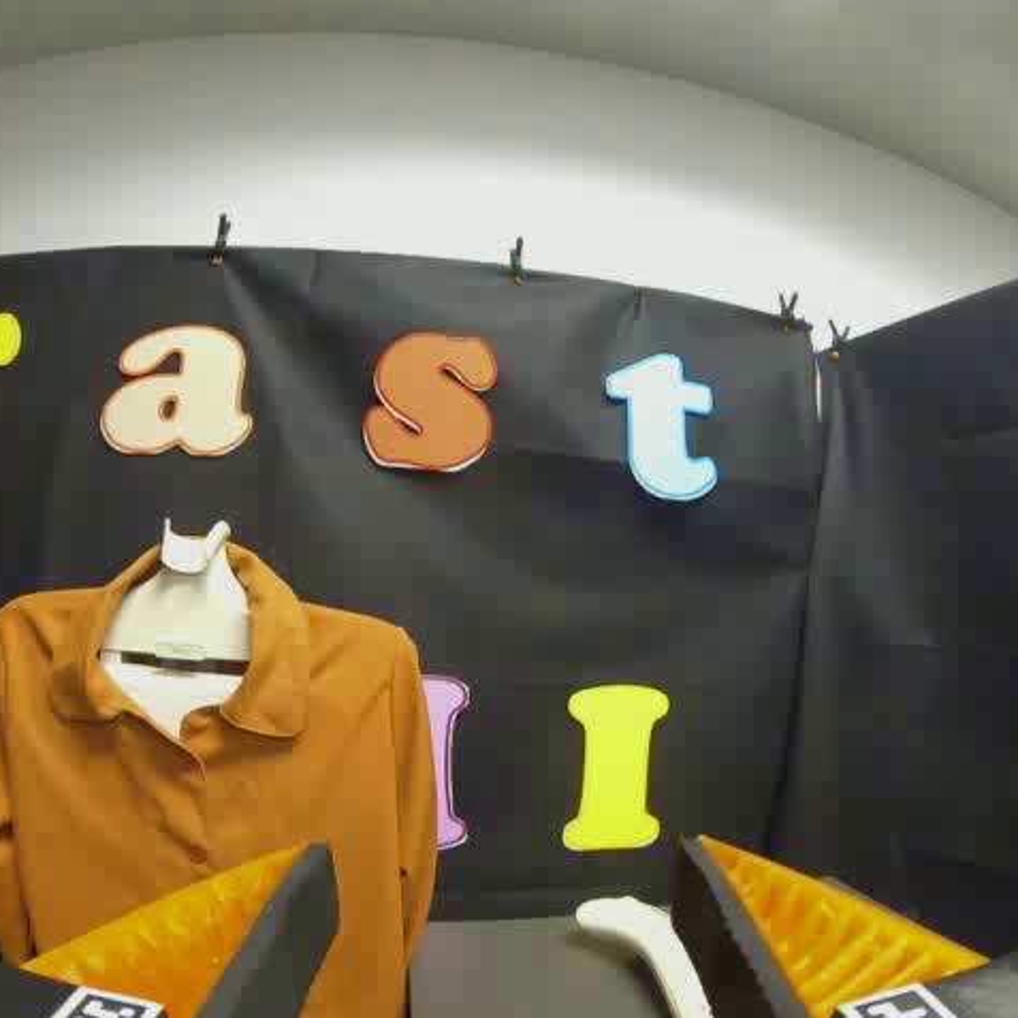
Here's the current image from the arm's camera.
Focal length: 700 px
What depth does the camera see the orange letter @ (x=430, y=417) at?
992 millimetres
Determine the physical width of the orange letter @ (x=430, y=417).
151 millimetres
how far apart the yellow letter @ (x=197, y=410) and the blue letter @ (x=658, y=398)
711 millimetres
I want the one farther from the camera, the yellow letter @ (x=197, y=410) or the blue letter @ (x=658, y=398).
The blue letter
